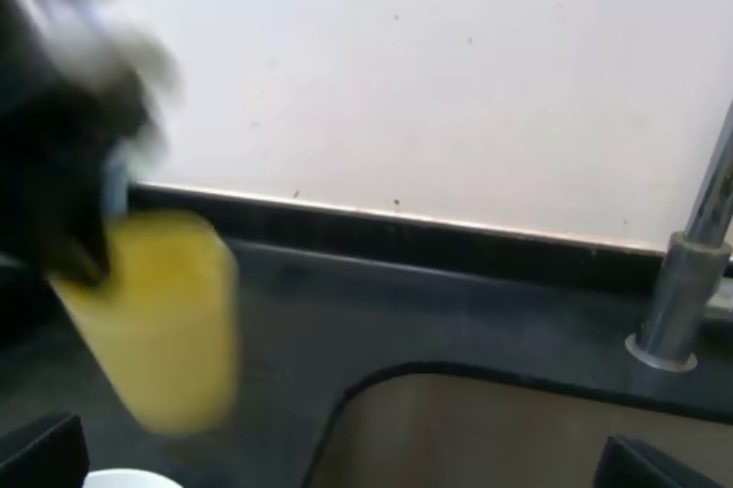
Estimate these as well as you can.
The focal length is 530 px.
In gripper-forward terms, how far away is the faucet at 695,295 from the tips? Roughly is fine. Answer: About 23 centimetres, forward only.
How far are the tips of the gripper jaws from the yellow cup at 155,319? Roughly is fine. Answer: 16 centimetres.
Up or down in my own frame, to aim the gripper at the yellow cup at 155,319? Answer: It's down.
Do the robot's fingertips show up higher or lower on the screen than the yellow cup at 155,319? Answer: In the picture, the robot's fingertips appear lower than the yellow cup at 155,319.
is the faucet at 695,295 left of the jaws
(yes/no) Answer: no
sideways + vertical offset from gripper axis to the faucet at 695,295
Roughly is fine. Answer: It's 23 centimetres right and 11 centimetres down.
